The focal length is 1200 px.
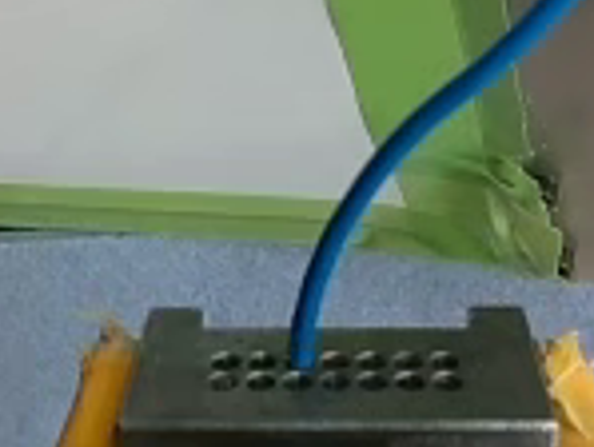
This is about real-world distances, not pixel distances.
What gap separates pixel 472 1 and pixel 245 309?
182 millimetres

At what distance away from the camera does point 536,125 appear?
0.308 metres

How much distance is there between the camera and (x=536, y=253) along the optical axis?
34.1 cm

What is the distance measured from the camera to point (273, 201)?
14.79 inches

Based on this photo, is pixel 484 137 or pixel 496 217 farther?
pixel 496 217

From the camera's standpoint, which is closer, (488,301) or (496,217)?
(496,217)

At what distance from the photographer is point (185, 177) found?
377 millimetres

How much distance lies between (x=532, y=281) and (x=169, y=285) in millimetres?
128

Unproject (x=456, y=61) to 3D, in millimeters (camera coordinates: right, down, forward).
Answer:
(40, -40, 299)

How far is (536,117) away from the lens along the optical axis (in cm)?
30.6

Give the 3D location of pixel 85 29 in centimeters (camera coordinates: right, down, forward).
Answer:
(-5.9, -5.4, 33.5)

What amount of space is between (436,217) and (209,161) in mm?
71

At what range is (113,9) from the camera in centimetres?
32.4

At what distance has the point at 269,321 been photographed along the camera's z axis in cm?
43.3

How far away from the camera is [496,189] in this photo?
1.084 ft

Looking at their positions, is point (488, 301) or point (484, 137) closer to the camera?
point (484, 137)

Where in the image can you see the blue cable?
(520, 25)
